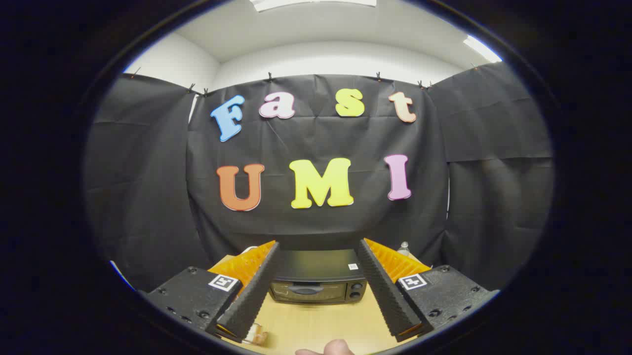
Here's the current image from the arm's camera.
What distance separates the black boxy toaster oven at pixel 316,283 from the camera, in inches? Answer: 15.3
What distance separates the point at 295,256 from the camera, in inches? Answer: 22.0
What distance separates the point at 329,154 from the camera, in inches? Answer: 35.3
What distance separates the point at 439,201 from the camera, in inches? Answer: 33.7
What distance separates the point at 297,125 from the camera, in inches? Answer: 35.4
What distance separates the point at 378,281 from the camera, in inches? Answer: 3.2
